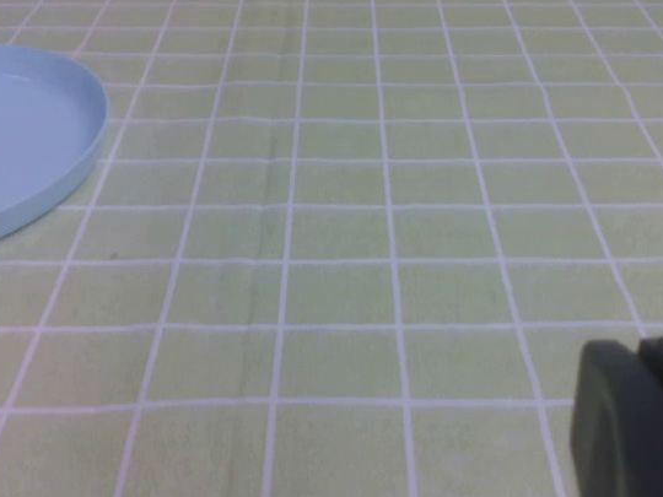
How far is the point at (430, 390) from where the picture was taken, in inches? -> 11.2 inches.
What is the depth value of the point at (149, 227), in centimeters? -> 36.0 centimeters.
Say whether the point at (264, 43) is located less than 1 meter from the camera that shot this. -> Yes.
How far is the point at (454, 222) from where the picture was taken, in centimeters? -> 36.0 centimeters.
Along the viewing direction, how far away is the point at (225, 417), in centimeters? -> 27.7 centimeters.
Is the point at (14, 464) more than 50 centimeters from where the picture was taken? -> No.
